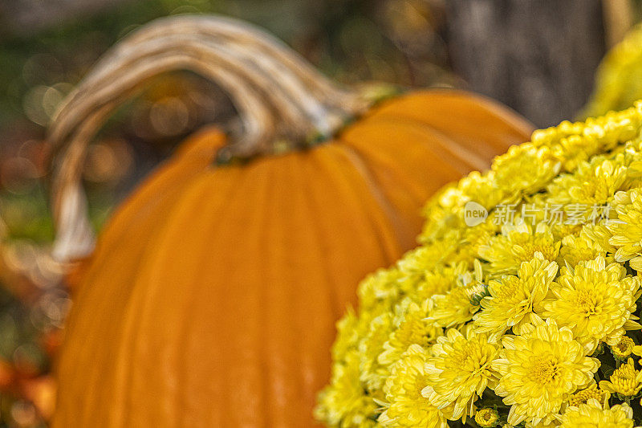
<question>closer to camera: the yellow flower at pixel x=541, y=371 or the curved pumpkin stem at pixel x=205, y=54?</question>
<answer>the yellow flower</answer>
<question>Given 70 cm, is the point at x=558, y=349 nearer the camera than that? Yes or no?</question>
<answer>yes</answer>
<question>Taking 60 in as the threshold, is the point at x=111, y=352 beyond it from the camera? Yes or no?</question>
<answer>no</answer>
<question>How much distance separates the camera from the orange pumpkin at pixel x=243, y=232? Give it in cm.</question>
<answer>56.3 cm</answer>
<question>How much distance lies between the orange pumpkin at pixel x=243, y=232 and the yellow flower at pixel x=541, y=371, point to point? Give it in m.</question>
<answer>0.216 m</answer>
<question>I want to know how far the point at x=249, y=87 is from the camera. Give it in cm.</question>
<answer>62.1 cm</answer>
